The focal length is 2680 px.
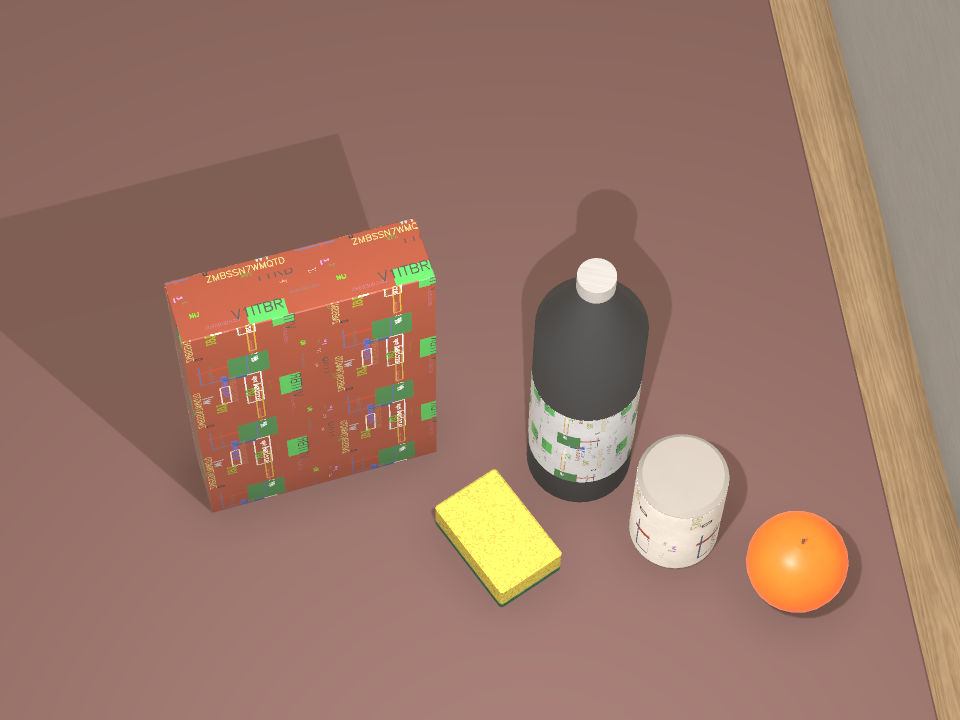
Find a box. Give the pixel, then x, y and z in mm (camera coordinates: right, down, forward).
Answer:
(308, 363), at (-132, 3, 2055)

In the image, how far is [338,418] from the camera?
84.79 inches

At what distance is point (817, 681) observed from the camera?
2.175 m

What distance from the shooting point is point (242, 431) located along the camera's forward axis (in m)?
2.122

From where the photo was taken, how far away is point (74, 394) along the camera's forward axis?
228.7 centimetres

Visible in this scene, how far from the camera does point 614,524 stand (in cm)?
223.7

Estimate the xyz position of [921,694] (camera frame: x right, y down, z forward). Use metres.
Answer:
(0.358, 0.271, 2.171)

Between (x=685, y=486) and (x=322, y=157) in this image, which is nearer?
(x=685, y=486)

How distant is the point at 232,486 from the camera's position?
2204 mm

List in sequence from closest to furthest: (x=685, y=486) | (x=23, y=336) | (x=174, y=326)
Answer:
(x=174, y=326) → (x=685, y=486) → (x=23, y=336)

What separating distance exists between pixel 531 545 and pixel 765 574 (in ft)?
0.631

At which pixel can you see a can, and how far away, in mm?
(678, 500), 2127 mm

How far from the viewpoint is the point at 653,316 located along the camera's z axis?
232.9cm

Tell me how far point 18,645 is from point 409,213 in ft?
1.695

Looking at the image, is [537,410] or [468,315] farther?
[468,315]

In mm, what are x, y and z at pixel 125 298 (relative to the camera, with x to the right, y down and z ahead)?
(-309, -54, 2331)

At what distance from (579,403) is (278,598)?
1.038ft

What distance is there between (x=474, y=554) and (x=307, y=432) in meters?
0.170

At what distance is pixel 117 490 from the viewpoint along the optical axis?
2.246 m
